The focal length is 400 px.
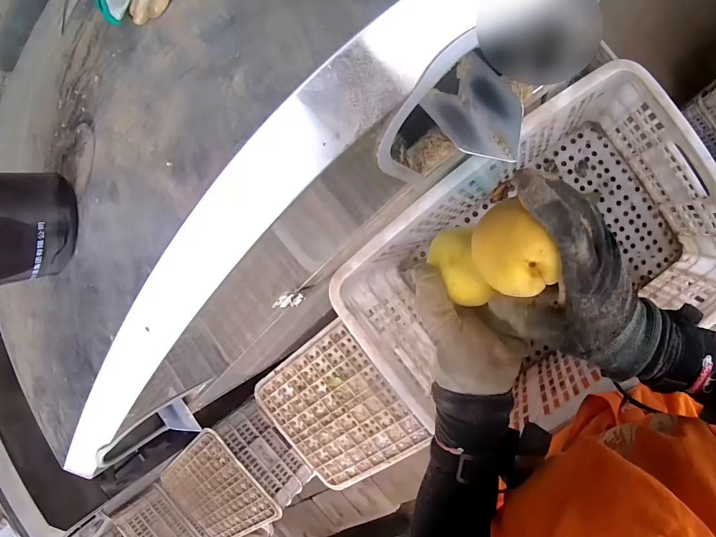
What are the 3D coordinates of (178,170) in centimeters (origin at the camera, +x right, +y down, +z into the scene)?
(-12.6, -6.7, 25.0)

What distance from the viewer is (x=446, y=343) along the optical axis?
305 mm

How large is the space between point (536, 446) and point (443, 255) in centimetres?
19.3

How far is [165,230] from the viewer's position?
26.1 centimetres

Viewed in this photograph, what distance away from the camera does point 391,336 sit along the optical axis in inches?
22.83

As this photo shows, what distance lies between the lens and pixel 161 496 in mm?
1152

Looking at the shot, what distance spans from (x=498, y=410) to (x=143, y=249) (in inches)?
12.34

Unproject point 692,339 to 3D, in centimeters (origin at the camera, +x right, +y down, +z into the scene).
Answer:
(25.5, 5.2, 22.4)

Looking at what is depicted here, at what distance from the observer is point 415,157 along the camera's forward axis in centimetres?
41.5

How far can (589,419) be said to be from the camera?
0.392 meters

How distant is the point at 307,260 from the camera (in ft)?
1.802

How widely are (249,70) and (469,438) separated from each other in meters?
0.326

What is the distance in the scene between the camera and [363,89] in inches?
8.56

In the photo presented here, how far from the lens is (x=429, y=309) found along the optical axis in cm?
30.7

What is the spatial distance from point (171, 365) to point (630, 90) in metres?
1.196

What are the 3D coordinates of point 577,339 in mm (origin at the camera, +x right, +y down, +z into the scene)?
(152, 49, 245)
